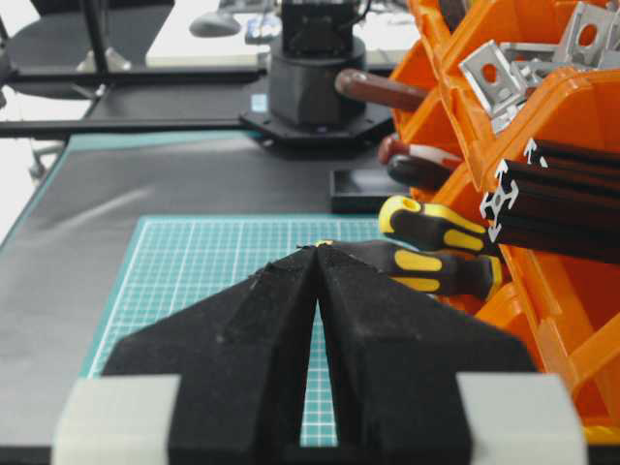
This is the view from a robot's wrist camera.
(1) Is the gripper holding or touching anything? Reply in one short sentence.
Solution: The gripper doesn't appear to be holding anything.
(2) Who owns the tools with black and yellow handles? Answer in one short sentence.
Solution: I can't tell from the photo who owns them.
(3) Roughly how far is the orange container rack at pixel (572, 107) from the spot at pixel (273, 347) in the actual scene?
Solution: Close to 6.4in.
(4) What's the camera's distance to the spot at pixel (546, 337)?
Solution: Approximately 7.3in.
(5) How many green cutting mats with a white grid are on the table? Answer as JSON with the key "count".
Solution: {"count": 1}
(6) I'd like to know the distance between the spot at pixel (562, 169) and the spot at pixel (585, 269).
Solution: 1.4in
